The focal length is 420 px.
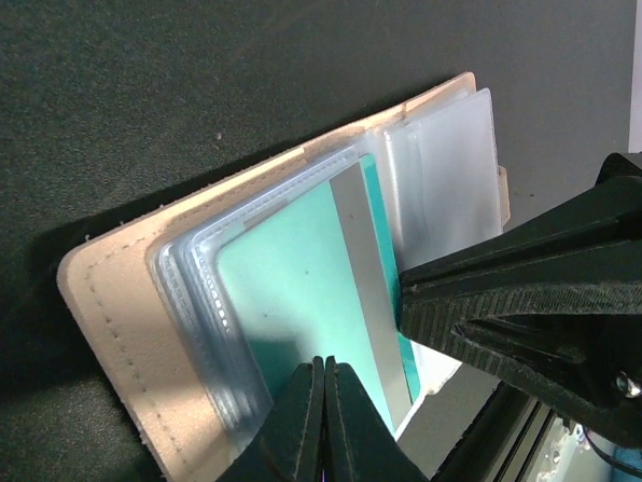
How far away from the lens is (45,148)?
6.4 centimetres

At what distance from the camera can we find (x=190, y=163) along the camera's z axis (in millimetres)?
83

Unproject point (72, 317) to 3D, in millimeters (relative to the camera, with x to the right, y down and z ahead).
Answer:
(-41, 13, 69)

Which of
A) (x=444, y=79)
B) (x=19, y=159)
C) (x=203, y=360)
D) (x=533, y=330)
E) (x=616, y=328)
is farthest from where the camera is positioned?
(x=444, y=79)

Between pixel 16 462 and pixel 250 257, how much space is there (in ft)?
0.16

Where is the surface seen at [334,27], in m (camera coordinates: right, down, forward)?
(0.004, -0.056, 0.111)

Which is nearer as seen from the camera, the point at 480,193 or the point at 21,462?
the point at 21,462

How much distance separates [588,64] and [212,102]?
359 mm

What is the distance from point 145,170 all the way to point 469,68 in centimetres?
14.5

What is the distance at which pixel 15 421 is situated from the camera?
0.211 feet

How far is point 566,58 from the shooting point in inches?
11.01

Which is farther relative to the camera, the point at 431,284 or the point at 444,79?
the point at 444,79

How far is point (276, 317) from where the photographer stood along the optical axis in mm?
91

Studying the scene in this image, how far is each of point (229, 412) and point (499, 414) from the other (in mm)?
214

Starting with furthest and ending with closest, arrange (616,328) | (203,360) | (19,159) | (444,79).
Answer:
(444,79) > (616,328) > (203,360) > (19,159)

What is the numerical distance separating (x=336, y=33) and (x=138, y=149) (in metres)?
0.06

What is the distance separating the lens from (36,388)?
0.07 metres

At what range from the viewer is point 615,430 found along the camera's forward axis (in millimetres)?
119

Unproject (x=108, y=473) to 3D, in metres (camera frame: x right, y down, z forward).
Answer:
(-0.038, 0.042, 0.076)

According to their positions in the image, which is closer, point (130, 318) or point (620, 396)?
point (130, 318)

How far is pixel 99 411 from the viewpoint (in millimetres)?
74

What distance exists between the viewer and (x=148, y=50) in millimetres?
75

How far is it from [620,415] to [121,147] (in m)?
0.14
